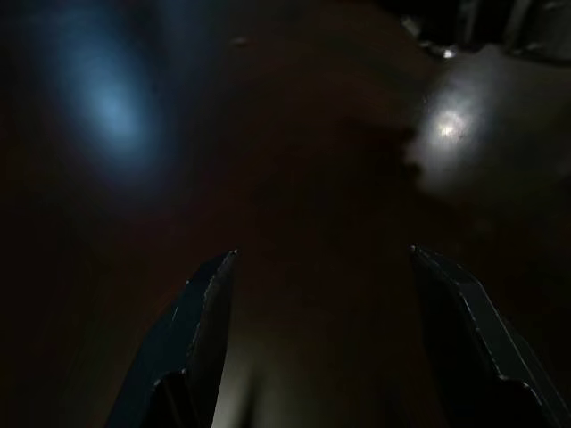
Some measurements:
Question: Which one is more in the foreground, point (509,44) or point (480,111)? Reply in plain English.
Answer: The nearer one is point (509,44).

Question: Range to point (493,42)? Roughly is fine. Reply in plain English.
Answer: Depth: 22 cm.

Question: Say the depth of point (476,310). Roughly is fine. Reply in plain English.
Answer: It's about 8 cm away.

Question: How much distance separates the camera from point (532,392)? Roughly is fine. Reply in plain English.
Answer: Estimated at 6 cm.

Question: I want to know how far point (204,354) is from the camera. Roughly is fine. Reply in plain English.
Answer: It's roughly 8 cm from the lens.

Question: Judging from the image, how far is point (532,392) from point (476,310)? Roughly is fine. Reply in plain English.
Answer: Around 2 cm, point to point.

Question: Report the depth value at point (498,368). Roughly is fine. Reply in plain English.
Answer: 7 cm from the camera.

